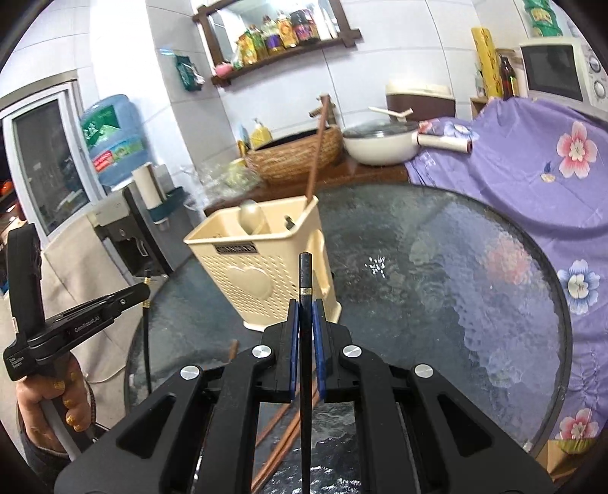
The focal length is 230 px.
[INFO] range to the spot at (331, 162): 0.83 m
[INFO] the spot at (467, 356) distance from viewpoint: 0.18 m
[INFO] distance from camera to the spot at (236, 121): 1.11 m
